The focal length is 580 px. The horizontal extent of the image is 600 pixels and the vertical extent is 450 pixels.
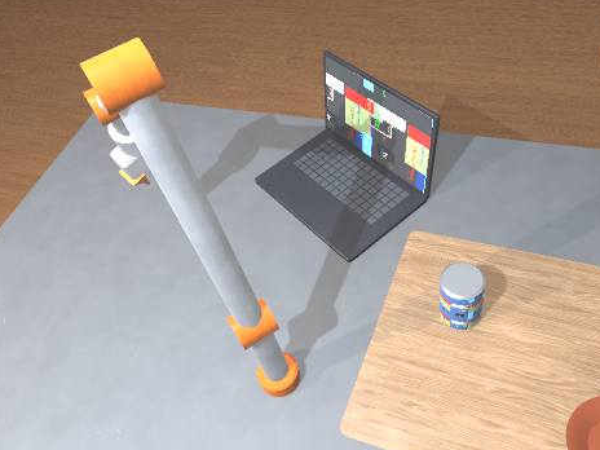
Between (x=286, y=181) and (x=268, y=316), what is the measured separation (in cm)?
51.0

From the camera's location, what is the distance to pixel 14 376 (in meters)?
1.127

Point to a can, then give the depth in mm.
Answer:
(462, 295), 927 mm

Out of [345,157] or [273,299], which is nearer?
[273,299]

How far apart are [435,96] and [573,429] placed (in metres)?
2.197

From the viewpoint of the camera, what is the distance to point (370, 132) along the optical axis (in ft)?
4.086

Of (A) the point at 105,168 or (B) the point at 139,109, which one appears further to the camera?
(A) the point at 105,168

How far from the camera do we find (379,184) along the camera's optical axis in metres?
1.243

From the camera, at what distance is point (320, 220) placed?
3.977 feet

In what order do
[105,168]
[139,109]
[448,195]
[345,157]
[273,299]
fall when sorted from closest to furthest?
[139,109] → [273,299] → [448,195] → [345,157] → [105,168]

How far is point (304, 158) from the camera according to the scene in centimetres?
133.5

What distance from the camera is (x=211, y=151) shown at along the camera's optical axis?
56.25 inches

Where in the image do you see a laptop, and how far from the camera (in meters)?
(358, 162), 1.297 meters

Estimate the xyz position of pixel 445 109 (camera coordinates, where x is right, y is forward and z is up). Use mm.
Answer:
(696, 2754, 554)

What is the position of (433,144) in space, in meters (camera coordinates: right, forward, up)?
(0.255, 1.097, 0.154)

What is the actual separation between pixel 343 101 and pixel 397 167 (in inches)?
7.57

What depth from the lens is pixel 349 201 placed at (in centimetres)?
122.9

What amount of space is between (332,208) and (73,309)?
1.874 feet

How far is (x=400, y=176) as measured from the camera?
48.54 inches
